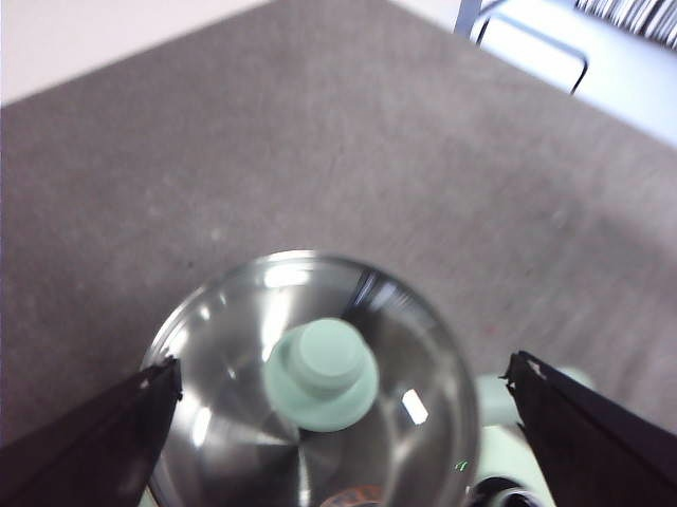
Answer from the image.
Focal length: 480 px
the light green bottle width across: 4.9 cm.
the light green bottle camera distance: 18.9 cm.
